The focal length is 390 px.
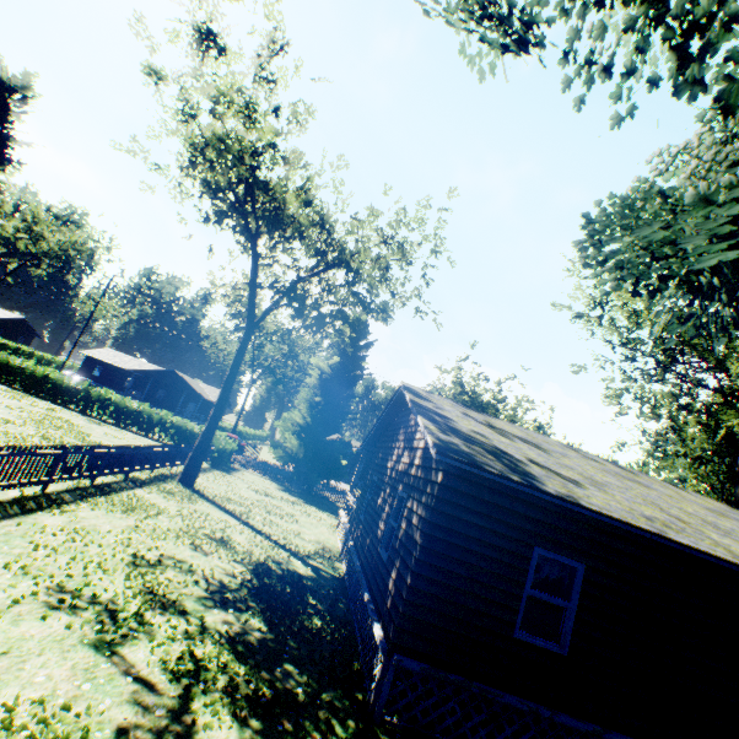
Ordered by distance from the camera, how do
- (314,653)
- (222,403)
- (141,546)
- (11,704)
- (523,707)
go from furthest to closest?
(222,403) → (141,546) → (314,653) → (523,707) → (11,704)

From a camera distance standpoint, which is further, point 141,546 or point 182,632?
point 141,546

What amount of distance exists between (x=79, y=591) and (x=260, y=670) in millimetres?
3601

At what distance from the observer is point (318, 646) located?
839 cm

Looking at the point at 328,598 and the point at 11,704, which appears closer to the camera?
the point at 11,704

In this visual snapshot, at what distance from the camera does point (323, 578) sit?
12809mm

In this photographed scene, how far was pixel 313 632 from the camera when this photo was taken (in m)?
8.81

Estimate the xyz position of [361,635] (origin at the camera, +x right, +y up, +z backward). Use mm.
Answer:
(-202, -6525, -9740)

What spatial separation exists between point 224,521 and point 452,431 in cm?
1103

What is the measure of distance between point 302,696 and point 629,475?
10.3 metres

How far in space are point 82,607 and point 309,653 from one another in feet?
13.9

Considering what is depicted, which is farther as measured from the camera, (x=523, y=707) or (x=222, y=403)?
(x=222, y=403)

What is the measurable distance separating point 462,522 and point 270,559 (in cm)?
799

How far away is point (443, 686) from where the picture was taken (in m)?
6.96

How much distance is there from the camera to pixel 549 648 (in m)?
7.19

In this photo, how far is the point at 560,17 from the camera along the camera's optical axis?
26.9 feet

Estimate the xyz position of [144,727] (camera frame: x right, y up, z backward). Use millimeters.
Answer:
(-2783, -4417, -4871)

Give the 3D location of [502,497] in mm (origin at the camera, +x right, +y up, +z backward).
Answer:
(2547, -2460, -7608)

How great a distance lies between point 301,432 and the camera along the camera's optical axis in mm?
31403

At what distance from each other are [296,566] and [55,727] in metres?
9.08

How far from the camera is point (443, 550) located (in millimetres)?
7290

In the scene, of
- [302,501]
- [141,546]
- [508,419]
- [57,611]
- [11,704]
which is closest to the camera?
[11,704]

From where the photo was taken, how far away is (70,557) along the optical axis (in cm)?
808
